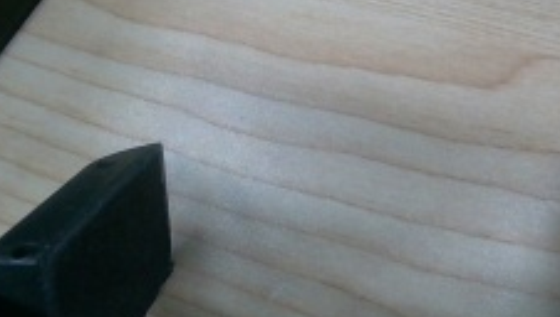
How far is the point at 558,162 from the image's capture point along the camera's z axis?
10.5 cm

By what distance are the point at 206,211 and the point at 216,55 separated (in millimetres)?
38

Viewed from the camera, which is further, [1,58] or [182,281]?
[1,58]

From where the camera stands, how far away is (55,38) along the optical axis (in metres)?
0.13

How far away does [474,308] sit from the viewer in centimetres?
9.4

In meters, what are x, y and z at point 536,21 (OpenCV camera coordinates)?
(0.060, -0.032, 0.121)

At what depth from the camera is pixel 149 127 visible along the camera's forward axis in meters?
0.12

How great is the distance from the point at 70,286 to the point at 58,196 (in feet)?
0.05

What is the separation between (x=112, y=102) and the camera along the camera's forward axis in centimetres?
12.0

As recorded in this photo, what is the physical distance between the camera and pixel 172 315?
9.8 cm

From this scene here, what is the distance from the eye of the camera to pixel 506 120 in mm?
110

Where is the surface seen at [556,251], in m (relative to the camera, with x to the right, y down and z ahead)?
(0.052, 0.018, 0.097)

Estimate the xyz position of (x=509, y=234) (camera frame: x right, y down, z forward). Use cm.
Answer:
(4.4, 1.4, 9.9)

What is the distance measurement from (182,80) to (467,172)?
0.06m

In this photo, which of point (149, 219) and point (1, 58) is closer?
point (149, 219)

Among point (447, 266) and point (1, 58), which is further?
point (1, 58)

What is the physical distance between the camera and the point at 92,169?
81 mm

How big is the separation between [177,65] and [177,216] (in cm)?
3.6

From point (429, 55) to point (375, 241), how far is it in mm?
46

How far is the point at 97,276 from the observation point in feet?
0.23

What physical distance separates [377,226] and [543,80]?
0.05 metres
